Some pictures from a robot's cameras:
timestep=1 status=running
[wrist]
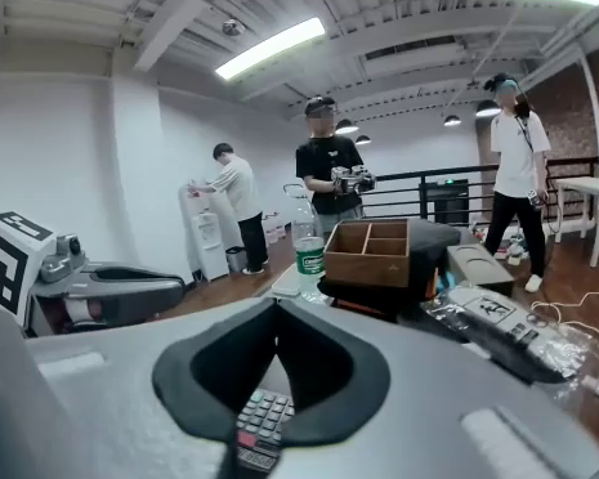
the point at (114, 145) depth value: 1.28 m
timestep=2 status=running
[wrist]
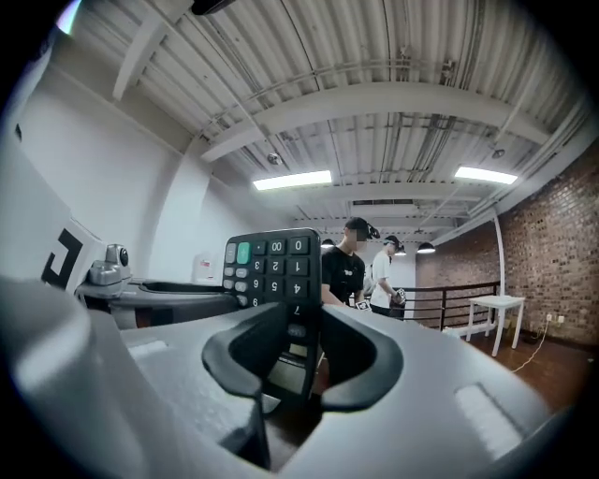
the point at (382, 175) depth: 2.35 m
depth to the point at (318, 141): 1.83 m
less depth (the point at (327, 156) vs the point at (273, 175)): the point at (327, 156)
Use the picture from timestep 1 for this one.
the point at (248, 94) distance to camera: 2.66 m
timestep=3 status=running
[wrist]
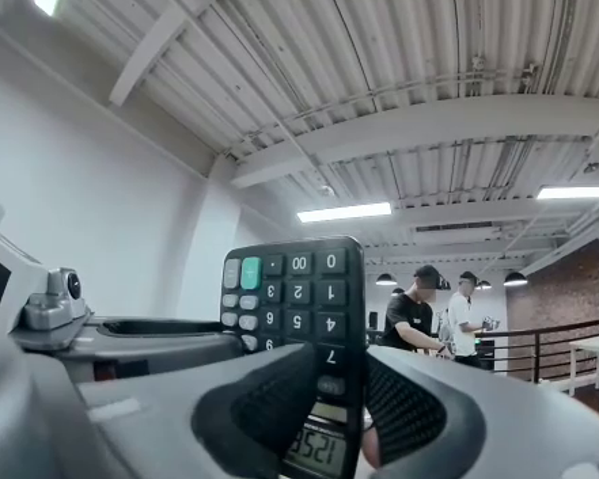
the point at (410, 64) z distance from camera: 1.17 m
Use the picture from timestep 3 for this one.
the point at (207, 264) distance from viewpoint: 2.30 m
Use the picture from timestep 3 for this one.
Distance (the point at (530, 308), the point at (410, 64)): 6.23 m
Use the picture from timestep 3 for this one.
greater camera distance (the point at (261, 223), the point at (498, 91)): the point at (261, 223)
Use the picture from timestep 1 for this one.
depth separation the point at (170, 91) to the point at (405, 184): 3.65 m
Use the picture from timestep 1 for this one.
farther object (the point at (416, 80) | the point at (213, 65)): the point at (416, 80)
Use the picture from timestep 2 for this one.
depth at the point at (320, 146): 1.91 m
